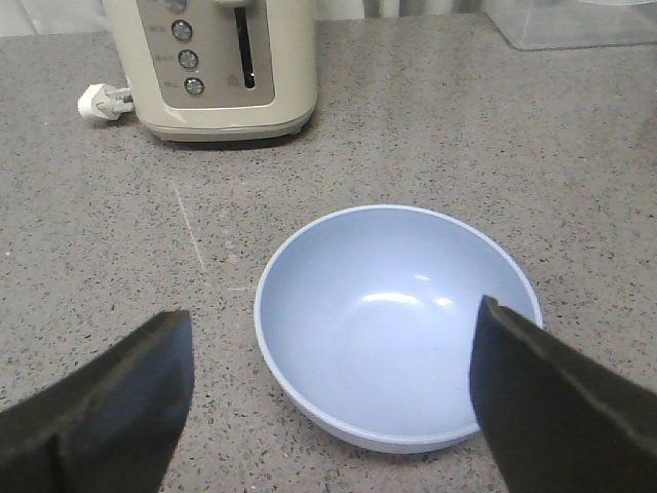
Of the cream toaster at 211,62 and the spot at 446,254, the one in front from the camera's view is the spot at 446,254.
The z-distance from the camera to the blue bowl at 395,323 is 29 centimeters.
Judging by eye, the spot at 514,461 is 9 centimeters from the camera.
The vector from the cream toaster at 211,62 to the spot at 244,269 has a length of 15 centimeters.
Measured from the camera, the closer of the spot at 391,447 and the spot at 13,216 is the spot at 391,447.
